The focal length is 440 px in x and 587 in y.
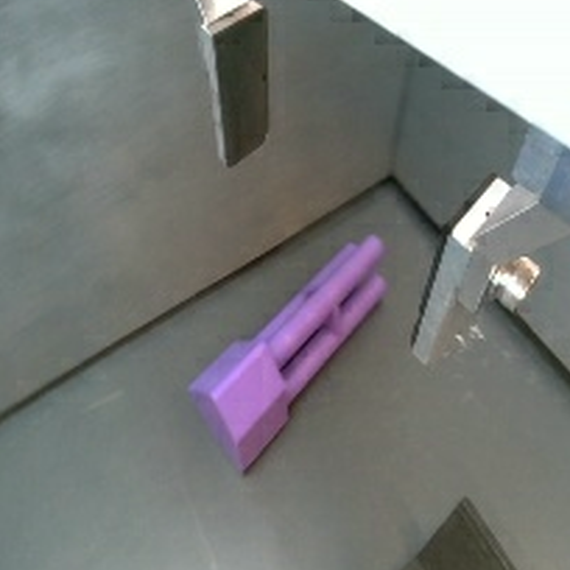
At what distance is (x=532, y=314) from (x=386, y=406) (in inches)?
4.69

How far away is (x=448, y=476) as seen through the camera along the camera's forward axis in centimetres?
27.1

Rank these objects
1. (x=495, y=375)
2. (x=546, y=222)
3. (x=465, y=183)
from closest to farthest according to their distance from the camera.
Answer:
(x=546, y=222) < (x=495, y=375) < (x=465, y=183)

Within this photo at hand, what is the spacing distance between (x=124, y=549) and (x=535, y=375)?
0.288 m

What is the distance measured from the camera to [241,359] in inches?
10.22

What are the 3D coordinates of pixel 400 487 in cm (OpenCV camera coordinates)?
(7.3, 9.6, 26.9)

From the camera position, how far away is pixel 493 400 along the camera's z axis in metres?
0.294

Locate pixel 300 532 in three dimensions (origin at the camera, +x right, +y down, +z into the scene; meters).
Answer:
(0.009, 0.113, 0.260)

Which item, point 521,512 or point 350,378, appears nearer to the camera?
point 521,512

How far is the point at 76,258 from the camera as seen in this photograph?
31.5cm

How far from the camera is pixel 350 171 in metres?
0.386

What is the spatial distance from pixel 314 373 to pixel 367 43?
0.735 ft

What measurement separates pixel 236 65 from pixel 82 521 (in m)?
0.237

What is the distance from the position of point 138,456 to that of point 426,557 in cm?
18.7

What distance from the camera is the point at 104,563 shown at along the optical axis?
25.8 centimetres

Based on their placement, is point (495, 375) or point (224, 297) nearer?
point (495, 375)

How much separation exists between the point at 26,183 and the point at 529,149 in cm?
31.0

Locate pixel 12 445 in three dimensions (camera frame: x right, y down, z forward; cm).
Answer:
(-18.7, 8.3, 30.0)

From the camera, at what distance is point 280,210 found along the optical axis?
0.365 metres

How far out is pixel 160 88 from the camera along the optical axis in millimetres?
328

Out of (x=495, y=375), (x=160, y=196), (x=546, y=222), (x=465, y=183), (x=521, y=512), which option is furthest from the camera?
(x=465, y=183)

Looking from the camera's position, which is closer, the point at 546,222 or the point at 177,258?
the point at 546,222

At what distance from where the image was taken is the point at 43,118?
304mm
